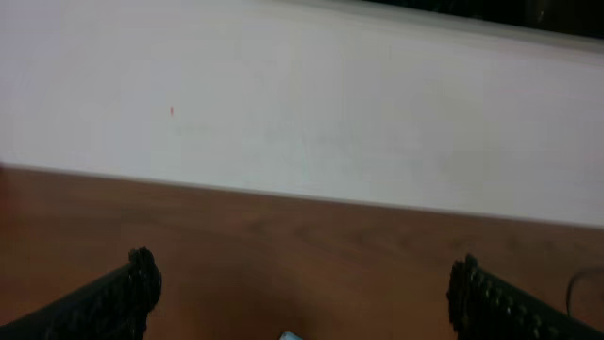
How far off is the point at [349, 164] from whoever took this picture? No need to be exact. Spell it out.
sixty-two centimetres
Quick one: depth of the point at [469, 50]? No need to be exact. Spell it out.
fifty-one centimetres
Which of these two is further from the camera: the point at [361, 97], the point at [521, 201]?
the point at [521, 201]
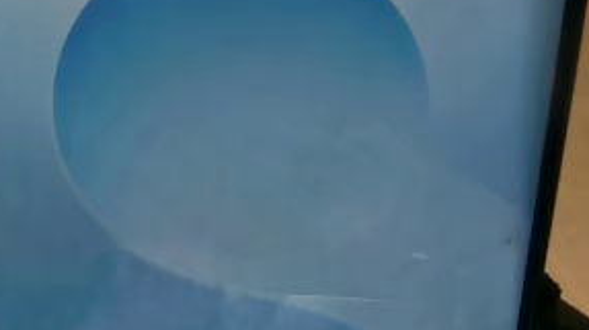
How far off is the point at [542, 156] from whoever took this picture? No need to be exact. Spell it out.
eight centimetres
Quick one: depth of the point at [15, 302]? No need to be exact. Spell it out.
nine centimetres
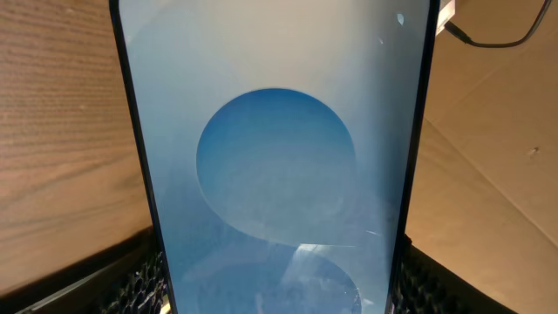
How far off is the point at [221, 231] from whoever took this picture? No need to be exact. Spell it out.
nine centimetres
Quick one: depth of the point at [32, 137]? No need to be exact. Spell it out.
fifteen centimetres
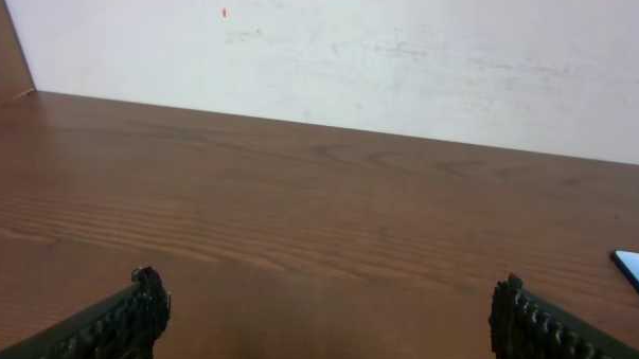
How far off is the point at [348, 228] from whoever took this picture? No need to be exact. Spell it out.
thirty-eight centimetres
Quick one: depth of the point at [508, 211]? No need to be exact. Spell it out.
forty-four centimetres
